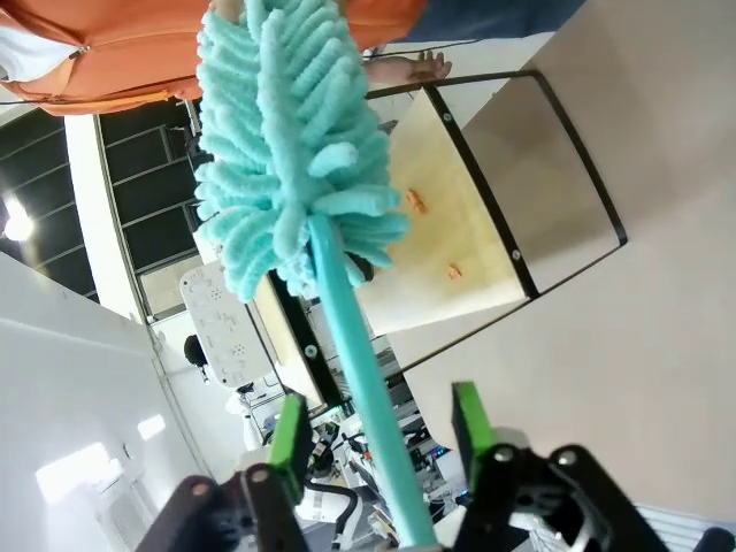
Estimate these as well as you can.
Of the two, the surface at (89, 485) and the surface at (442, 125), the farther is the surface at (89, 485).
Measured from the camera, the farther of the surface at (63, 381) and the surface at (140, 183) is the surface at (140, 183).
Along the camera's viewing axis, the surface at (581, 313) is 0.46 metres out.
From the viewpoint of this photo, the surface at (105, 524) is 1.92 metres away.
